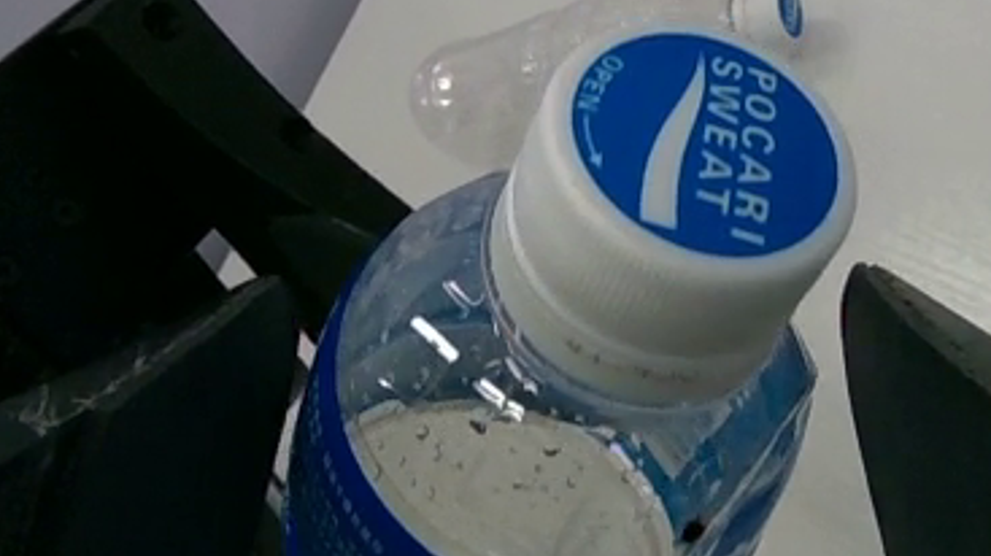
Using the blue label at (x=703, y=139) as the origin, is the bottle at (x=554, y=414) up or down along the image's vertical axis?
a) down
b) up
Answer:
a)
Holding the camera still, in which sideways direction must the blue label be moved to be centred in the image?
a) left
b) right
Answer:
a)
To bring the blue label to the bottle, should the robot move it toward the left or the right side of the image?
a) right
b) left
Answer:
b)
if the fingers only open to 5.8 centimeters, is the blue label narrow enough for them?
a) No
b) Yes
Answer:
b)
